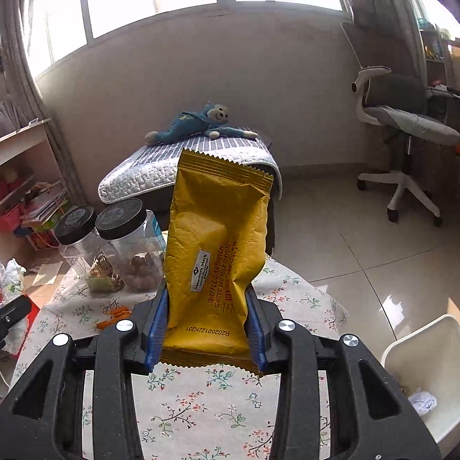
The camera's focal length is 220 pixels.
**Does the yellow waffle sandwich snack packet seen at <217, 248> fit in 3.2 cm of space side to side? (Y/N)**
N

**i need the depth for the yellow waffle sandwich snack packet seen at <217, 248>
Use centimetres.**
I'd estimate 11.1 cm.

